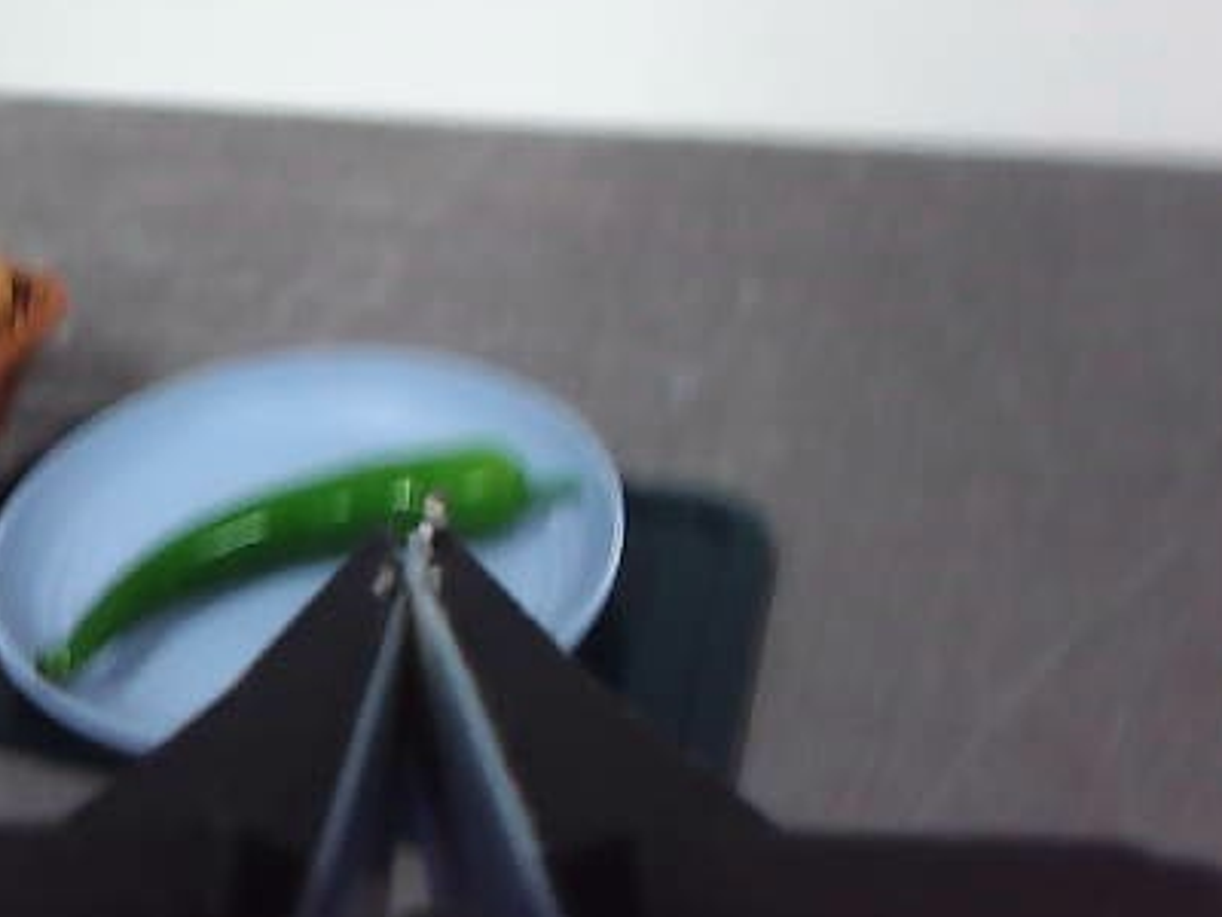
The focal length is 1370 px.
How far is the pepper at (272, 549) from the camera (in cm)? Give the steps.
True size ≈ 14.1 cm
Opposite edges: (87, 613), (520, 464)
Size in pixels = √((520 − 87)² + (613 − 464)²) = 458 px
Depth = focal length × true size / size in pixels = 1370 × 14.1 / 458 = 42.2 cm
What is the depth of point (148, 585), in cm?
41.3
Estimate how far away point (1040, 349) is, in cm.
54.6
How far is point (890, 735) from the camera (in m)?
0.380
